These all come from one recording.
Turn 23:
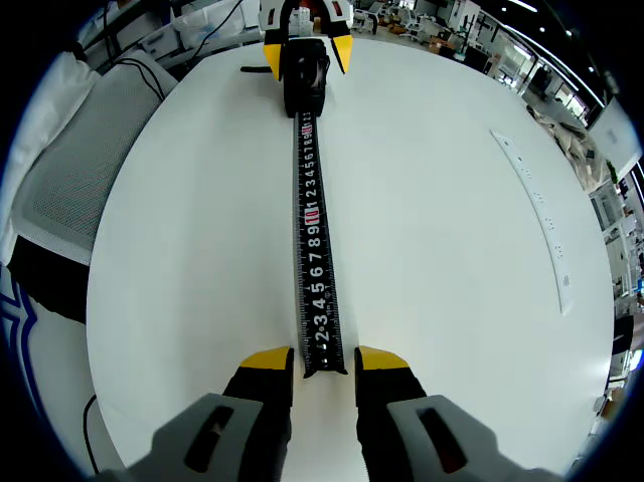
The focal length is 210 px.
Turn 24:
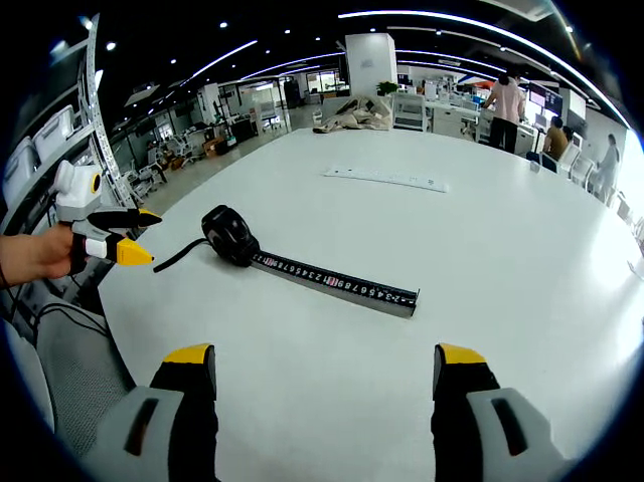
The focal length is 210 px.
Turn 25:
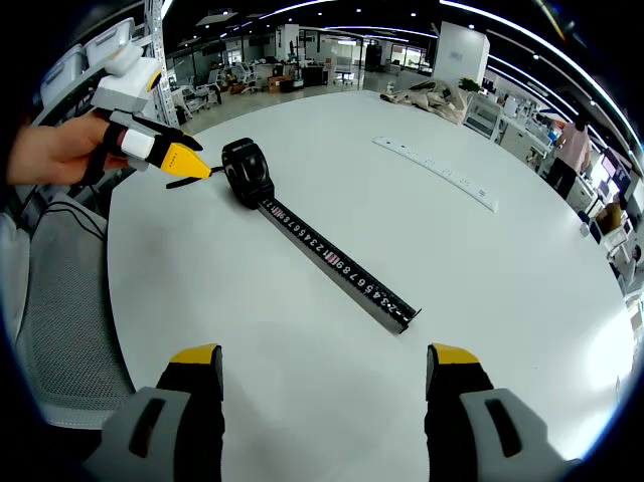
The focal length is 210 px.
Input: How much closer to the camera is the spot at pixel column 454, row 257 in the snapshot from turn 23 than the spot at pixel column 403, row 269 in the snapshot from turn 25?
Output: 7.8 cm.
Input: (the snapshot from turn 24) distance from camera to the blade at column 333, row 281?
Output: About 25.4 cm.
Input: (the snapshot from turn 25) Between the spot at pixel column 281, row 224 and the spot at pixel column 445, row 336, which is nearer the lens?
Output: The spot at pixel column 445, row 336.
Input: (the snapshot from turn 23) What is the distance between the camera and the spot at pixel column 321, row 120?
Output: About 20.0 cm.
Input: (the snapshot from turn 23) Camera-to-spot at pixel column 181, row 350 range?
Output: About 11.9 cm.
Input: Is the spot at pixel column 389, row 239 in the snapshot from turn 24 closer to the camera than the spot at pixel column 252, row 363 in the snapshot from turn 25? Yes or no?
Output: No.
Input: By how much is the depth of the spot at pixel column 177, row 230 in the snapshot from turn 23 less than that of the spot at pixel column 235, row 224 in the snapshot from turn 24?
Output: 12.5 cm.
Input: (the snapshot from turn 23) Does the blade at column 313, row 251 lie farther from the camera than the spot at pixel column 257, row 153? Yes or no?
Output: No.
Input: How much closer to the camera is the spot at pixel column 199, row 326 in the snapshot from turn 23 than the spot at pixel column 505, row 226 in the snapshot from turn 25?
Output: 15.7 cm.
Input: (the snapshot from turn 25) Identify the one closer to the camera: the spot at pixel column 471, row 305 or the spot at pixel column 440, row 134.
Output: The spot at pixel column 471, row 305.
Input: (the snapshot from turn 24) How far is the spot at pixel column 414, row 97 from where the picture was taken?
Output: About 212.5 cm.
